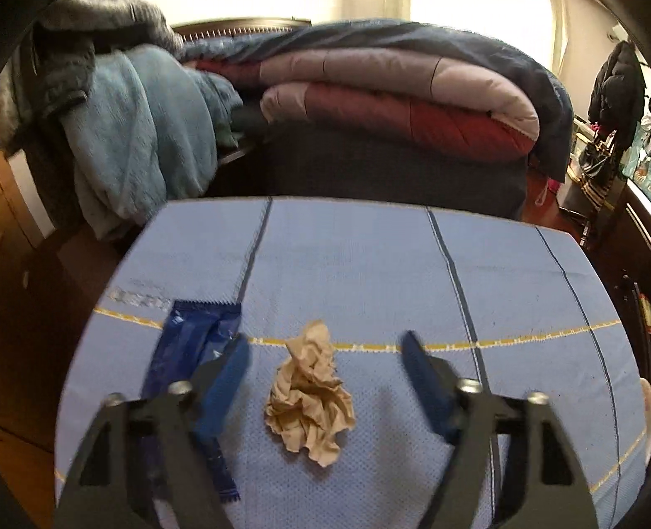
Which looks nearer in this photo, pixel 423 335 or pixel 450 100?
pixel 423 335

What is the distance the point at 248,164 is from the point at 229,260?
441 mm

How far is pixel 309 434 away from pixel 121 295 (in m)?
0.190

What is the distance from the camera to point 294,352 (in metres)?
0.103

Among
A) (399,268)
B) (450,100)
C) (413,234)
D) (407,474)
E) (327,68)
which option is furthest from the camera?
(327,68)

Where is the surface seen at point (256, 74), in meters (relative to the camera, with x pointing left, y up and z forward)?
(0.165, 0.460, 0.472)

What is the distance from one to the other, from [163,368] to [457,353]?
182mm

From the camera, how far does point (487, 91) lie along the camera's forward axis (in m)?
0.238

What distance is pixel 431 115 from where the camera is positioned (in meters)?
0.321

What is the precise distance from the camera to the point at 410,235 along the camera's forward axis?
0.219 metres

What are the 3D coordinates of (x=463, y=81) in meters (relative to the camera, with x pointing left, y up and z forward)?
(-0.198, 0.265, 0.253)

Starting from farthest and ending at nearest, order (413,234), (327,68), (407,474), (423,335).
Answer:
1. (327,68)
2. (413,234)
3. (423,335)
4. (407,474)

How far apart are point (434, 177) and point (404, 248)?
240 mm

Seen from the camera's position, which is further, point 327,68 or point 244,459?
point 327,68

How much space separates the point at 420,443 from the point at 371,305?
0.312 feet

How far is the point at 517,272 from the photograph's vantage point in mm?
191

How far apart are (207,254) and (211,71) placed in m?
0.735

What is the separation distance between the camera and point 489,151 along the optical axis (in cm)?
28.9

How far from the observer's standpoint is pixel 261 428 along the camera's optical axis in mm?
112

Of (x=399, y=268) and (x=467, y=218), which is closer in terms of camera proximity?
(x=399, y=268)

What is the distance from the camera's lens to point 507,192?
1.038 ft

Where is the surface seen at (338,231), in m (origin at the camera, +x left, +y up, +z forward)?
(-0.011, 0.028, 0.220)

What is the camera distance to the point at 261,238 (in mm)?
214
